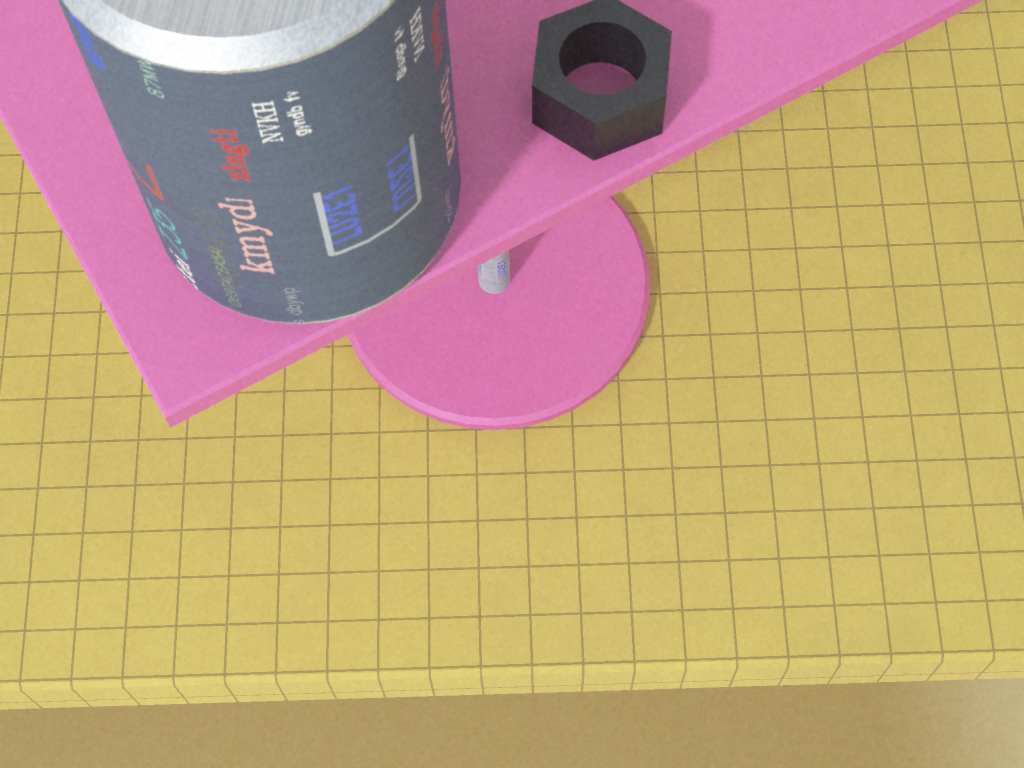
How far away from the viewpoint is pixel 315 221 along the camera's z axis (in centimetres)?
34.9

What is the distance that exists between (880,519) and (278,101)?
341mm

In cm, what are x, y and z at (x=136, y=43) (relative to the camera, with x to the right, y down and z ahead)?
(-6.6, -6.0, 29.9)

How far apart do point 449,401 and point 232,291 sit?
0.730ft

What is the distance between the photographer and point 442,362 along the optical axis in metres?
0.605

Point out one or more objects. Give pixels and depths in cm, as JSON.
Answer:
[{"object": "nut", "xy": [600, 43], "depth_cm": 41.6}]

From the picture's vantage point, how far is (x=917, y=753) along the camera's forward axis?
117.1cm

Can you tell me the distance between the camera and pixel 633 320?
0.610m

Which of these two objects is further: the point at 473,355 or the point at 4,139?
the point at 4,139

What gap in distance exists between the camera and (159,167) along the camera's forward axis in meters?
0.339

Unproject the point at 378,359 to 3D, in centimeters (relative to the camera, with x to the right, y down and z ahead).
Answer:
(-4.8, -0.9, 60.5)

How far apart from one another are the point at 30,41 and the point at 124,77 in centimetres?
13.3

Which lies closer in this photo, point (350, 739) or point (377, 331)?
point (377, 331)

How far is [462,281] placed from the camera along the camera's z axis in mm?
618

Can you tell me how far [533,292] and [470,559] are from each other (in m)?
0.102

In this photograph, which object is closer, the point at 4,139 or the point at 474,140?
the point at 474,140

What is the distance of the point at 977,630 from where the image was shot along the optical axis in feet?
1.869

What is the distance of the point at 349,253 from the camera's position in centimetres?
36.6
